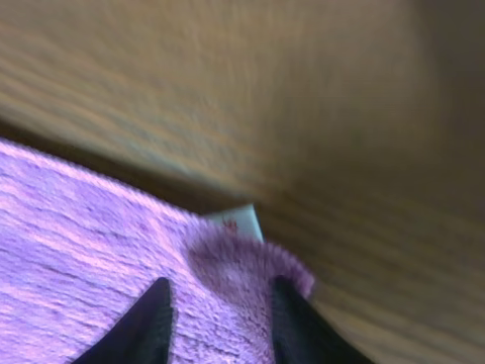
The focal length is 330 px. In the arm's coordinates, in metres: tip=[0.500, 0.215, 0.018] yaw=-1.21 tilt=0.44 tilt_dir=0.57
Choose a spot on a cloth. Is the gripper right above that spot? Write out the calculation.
Cloth: at (36, 244)
Where the gripper would land: (222, 283)
Error right in the image ~ -0.071 m
Error up in the image ~ 0.011 m
Image right, in the arm's axes = (cos(yaw), sin(yaw)) = (cos(-1.21), sin(-1.21)) = (0.353, -0.936)
Image up, in the arm's axes = (-sin(yaw), cos(yaw)) = (0.936, 0.353)
Move = error right * image right + error up * image up = -0.071 * (0.353, -0.936) + 0.011 * (0.936, 0.353) = (-0.015, 0.070) m
New position = tip + move = (0.500, 0.215) + (-0.015, 0.070) = (0.485, 0.285) m
Distance to move = sqrt((-0.015)**2 + 0.070**2) = 0.072 m
Lined up (within 0.02 m)? 0.072 >= 0.02, so no
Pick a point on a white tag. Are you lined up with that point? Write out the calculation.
White tag: at (236, 218)
Where the gripper would land: (222, 283)
Error right in the image ~ 0.005 m
Error up in the image ~ 0.021 m
Image right, in the arm's axes = (cos(yaw), sin(yaw)) = (cos(-1.21), sin(-1.21)) = (0.353, -0.936)
Image up, in the arm's axes = (-sin(yaw), cos(yaw)) = (0.936, 0.353)
Move = error right * image right + error up * image up = 0.005 * (0.353, -0.936) + 0.021 * (0.936, 0.353) = (0.021, 0.003) m
New position = tip + move = (0.500, 0.215) + (0.021, 0.003) = (0.521, 0.218) m
Distance to move = sqrt(0.021**2 + 0.003**2) = 0.021 m
Lined up (within 0.02 m)? 0.021 >= 0.02, so no
